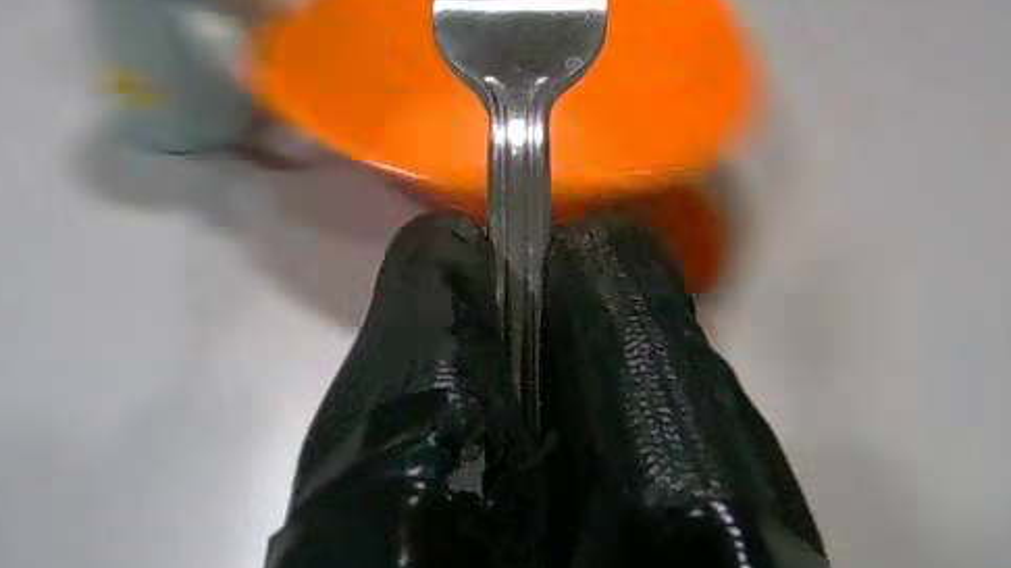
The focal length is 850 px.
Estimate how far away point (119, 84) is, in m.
0.30
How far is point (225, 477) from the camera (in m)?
0.23
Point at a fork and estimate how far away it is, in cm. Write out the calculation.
Location: (519, 1)
Edge pixels: (450, 65), (589, 65)
Apparent size = 589 - 450 = 139 px
Physical size ~ 1.9 cm
Distance from the camera = focal length * physical size / apparent size = 850 * 1.9 / 139 = 11.6 cm
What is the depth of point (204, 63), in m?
0.29
